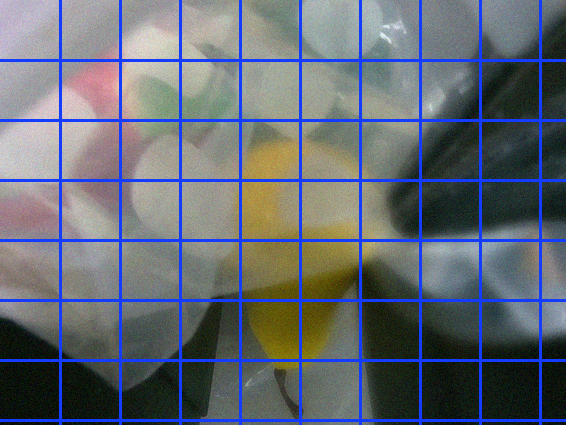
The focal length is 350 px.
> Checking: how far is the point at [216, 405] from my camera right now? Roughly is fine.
~166 millimetres.
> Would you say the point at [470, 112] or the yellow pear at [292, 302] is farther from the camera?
The yellow pear at [292, 302].
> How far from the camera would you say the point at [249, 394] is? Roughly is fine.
~169 millimetres.
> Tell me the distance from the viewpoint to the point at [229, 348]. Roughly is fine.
~171 millimetres.
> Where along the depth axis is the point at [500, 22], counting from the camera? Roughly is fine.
~53 millimetres.
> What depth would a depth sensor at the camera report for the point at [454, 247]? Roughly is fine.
~188 millimetres.
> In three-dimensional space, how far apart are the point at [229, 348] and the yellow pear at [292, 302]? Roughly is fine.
~63 millimetres.
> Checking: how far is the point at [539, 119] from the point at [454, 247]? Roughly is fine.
~154 millimetres.
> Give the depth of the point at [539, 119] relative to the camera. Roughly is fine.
~48 millimetres.
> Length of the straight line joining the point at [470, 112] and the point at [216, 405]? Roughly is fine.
~167 millimetres.
